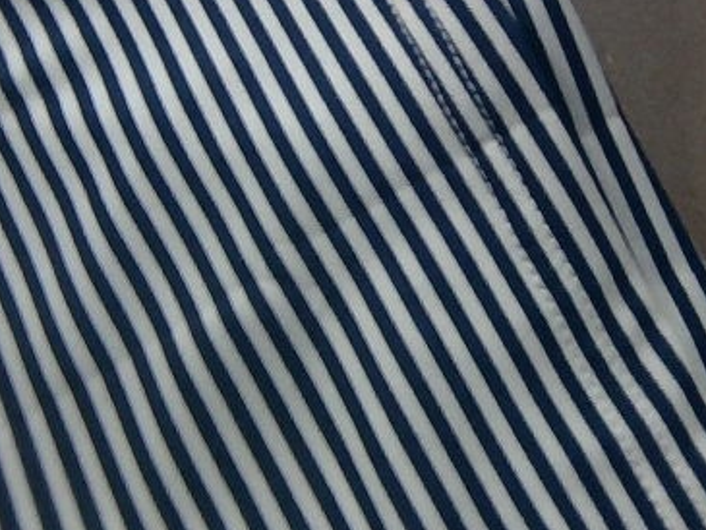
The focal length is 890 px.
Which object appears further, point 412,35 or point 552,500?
point 412,35

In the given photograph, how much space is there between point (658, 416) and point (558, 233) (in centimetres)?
3.9

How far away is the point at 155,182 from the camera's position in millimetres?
186

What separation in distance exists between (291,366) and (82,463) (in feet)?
0.136

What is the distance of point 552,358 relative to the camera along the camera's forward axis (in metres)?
0.168

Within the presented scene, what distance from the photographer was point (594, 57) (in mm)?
182

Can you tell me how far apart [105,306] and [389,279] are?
0.055 m

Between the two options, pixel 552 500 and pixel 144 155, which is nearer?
pixel 552 500

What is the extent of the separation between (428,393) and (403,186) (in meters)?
0.041

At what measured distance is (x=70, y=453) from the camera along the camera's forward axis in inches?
6.89

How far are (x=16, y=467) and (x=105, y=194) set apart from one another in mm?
54

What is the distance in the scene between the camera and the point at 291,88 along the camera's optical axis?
0.617 ft

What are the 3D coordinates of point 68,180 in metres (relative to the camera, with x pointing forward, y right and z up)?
(0.189, -0.058, 0.018)

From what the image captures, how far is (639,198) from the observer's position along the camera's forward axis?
0.574 feet

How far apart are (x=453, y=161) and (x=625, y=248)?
0.038 metres

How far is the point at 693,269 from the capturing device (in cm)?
17.1

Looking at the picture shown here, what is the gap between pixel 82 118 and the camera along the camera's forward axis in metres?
0.193

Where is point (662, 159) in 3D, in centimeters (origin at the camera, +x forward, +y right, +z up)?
(17.8, 6.4, 2.1)

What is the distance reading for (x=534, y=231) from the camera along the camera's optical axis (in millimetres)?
173

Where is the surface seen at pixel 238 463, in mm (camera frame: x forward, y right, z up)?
(171, -21, -36)
